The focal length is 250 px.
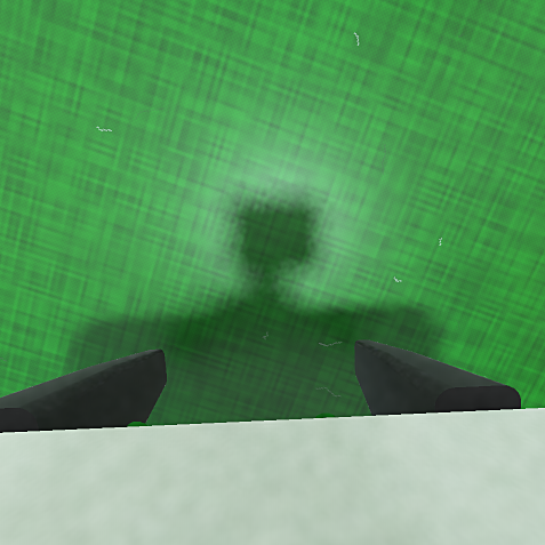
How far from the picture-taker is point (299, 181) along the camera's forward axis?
10.3cm

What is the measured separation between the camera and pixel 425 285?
0.110 meters

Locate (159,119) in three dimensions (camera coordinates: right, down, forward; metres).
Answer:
(-0.046, -0.062, 0.101)

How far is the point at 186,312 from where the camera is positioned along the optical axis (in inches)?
4.49

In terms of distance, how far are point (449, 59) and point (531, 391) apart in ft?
0.498

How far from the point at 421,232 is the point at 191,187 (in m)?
0.100

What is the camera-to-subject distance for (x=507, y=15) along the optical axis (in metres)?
0.092

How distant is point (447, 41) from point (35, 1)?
159 mm

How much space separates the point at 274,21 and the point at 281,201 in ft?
0.223

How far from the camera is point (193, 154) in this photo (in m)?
0.103

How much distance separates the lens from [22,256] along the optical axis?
111 mm

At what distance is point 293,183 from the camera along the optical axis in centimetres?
10.4

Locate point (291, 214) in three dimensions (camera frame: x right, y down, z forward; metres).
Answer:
(0.008, -0.025, 0.106)

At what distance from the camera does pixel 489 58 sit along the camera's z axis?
9.4 cm

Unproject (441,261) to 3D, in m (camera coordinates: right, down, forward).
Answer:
(0.074, -0.006, 0.108)

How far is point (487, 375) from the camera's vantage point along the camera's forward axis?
4.58 inches
